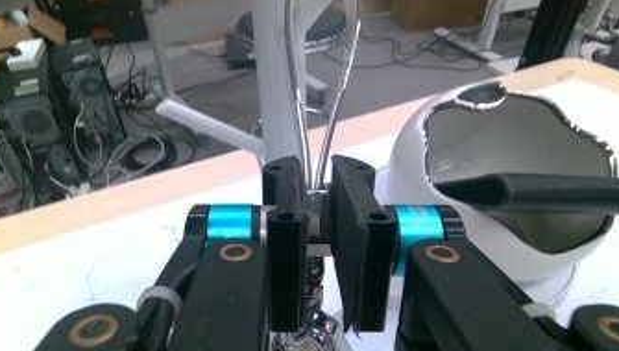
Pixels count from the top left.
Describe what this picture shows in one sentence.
A black gripper with blue parts is held over a white tabletop beside a rounded white open vessel, with cables and equipment on the floor behind.
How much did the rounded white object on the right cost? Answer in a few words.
Can't tell from the photo.
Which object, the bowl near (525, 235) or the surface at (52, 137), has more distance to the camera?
the surface at (52, 137)
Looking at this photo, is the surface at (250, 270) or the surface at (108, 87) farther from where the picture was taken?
the surface at (108, 87)
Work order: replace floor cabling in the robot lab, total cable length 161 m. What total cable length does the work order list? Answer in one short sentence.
The work order lists 161 m of cable.
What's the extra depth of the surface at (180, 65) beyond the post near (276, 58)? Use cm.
about 202 cm
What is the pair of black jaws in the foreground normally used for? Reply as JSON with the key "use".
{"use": "gripping and holding objects"}
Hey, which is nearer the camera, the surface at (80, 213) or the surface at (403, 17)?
the surface at (80, 213)
